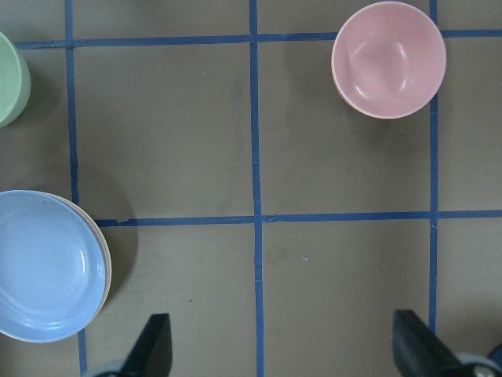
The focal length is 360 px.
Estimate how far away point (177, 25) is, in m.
0.477
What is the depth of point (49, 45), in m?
0.478
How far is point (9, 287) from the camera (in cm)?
49.0
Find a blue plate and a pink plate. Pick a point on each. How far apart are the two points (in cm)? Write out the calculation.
Blue plate: at (52, 263), depth ≈ 48.9 cm
Pink plate: at (389, 51), depth ≈ 46.8 cm
Gap in the image plane ≈ 52.7 cm
Depth gap = 48.9 - 46.8 = 2.1 cm
Distance = √(gap in the image plane² + depth gap²) = √(52.7² + 2.1²) = 52.7 cm
